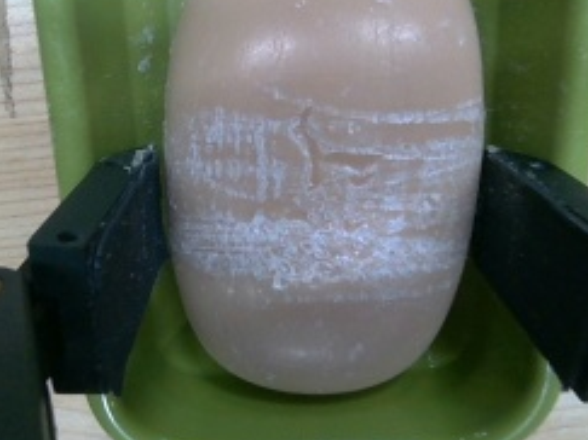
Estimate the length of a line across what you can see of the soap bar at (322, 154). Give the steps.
Actual size ≈ 4.8 cm
Edge pixels: (165, 154), (480, 154)
Size in pixels = 480 - 165 = 315 px
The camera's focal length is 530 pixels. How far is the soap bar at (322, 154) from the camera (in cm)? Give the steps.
Depth = focal length * actual size / size in pixels = 530 * 4.8 / 315 = 8.1 cm
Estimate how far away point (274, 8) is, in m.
0.074
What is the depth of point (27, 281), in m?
0.068
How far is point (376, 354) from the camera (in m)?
0.085
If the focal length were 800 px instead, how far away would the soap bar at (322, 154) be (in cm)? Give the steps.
Depth = focal length * actual size / size in pixels = 800 * 4.8 / 315 = 12.2 cm
